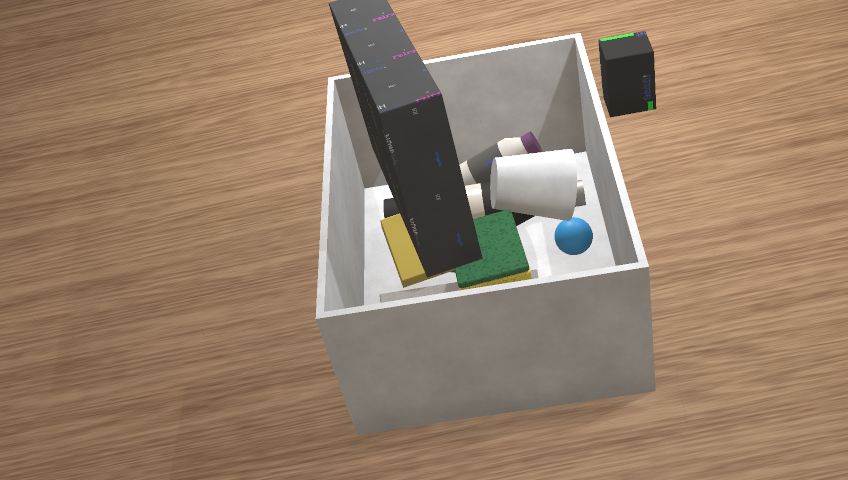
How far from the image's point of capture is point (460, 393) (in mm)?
1032

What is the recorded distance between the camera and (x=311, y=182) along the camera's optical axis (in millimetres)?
1395

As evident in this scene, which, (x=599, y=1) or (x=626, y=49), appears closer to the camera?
(x=626, y=49)

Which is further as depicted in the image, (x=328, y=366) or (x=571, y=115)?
(x=571, y=115)

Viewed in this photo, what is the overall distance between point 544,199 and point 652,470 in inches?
11.34

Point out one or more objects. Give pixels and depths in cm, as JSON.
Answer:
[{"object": "cup", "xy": [535, 184], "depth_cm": 107.8}]

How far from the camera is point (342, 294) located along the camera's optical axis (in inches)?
42.19

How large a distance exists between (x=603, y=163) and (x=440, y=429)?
0.328 m

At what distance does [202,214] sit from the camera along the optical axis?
138.6 cm

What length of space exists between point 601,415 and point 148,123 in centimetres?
86.7

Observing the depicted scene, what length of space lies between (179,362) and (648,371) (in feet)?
1.701

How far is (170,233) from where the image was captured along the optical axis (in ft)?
4.487

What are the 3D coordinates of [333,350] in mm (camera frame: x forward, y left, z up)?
(985, 84, -103)

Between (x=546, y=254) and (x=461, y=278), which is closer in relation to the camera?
(x=461, y=278)

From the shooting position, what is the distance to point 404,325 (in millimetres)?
967

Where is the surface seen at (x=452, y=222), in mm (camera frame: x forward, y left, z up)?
(1004, -27, 17)

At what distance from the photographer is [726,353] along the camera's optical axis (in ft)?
3.478

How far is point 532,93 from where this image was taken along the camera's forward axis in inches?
50.16
